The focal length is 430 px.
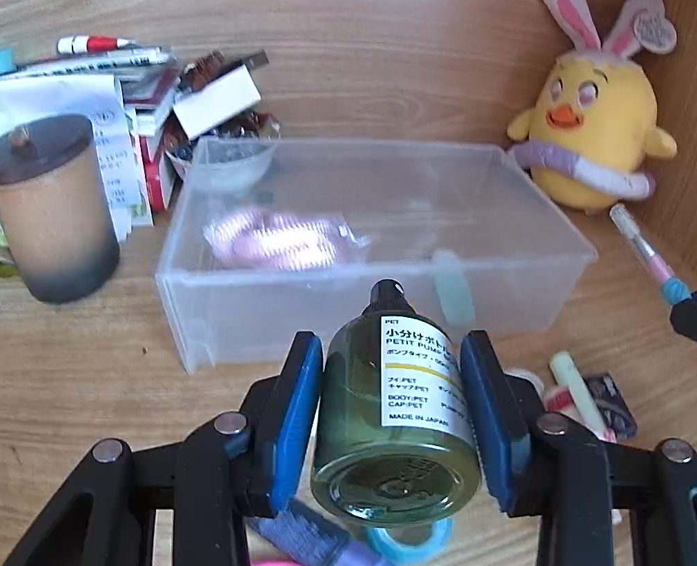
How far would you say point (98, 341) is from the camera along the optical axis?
0.813 feet

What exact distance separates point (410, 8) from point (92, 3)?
324mm

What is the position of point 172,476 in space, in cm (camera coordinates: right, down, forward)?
(-3.6, 3.9, 7.4)

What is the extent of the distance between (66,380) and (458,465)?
24.5 centimetres

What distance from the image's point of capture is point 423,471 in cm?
8.7

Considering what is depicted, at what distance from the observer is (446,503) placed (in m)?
0.09

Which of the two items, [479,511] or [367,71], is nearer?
[479,511]

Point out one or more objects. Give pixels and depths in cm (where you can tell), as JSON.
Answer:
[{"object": "clear plastic bin", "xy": [228, 274]}, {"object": "green pump bottle", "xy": [394, 433], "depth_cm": 8.4}, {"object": "brown lidded mug", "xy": [49, 205], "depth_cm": 21.5}]

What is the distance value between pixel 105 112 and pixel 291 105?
205 millimetres

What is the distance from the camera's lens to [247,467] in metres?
0.07

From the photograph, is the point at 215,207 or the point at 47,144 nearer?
the point at 47,144

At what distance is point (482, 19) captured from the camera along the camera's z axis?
37.7 cm

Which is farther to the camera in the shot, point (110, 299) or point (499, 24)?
point (499, 24)

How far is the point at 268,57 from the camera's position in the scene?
370 millimetres

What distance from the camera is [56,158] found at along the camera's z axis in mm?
204

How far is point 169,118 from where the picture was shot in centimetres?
34.1

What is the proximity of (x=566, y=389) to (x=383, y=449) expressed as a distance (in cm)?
19.9

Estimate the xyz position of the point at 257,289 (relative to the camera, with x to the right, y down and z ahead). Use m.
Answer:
(-0.045, 0.004, 0.206)
